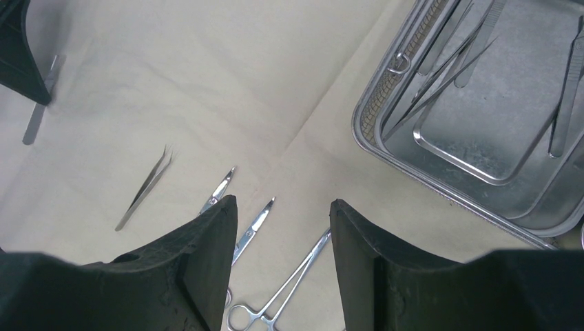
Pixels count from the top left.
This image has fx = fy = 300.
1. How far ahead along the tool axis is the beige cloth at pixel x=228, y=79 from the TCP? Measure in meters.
0.209 m
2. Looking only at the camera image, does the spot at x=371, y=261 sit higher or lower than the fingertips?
lower
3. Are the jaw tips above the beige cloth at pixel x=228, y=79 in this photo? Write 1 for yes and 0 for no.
0
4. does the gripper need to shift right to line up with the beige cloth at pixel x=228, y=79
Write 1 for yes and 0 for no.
0
